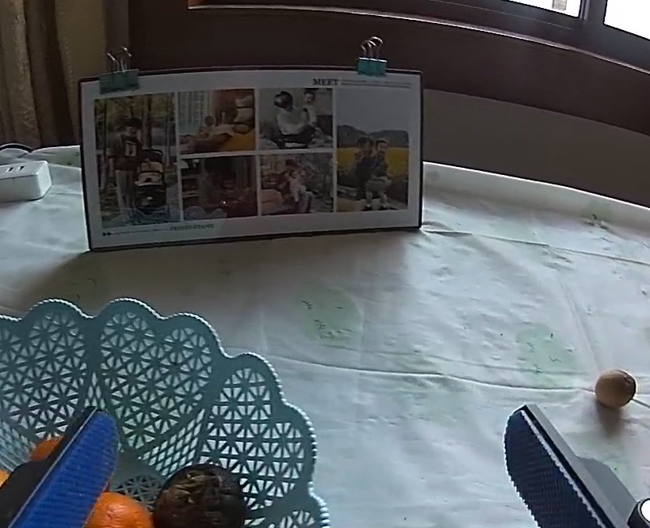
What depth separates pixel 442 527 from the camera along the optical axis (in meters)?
0.20

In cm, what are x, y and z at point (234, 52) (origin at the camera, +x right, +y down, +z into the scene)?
(-15.2, -36.1, 76.6)

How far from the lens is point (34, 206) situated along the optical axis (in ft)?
1.46

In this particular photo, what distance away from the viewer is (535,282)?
38.8 cm

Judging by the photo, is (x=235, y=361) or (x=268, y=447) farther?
(x=235, y=361)

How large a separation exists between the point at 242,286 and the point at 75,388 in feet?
0.50

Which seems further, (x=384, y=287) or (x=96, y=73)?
(x=96, y=73)

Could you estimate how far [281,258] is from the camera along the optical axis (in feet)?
1.28

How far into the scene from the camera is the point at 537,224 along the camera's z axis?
476 millimetres

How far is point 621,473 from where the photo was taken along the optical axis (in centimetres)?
22.6

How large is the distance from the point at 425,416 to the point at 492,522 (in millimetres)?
75

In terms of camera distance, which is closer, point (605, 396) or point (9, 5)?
point (605, 396)

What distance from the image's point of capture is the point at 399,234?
43.7 centimetres

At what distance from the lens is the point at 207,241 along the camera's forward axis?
403 mm

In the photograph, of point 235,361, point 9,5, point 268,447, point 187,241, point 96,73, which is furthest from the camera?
point 96,73

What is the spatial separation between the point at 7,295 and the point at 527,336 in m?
0.39

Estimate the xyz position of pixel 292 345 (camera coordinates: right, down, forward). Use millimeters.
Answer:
(-20, 52, 306)

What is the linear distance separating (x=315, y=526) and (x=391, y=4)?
0.85 metres

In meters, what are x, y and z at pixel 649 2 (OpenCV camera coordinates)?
(0.655, -0.527, 0.713)

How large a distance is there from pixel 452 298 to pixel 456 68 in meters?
0.52

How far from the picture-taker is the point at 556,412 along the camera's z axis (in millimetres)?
268

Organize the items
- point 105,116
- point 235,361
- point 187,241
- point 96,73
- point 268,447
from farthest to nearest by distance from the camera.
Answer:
point 96,73, point 187,241, point 105,116, point 235,361, point 268,447

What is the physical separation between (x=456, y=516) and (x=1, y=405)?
24.1cm
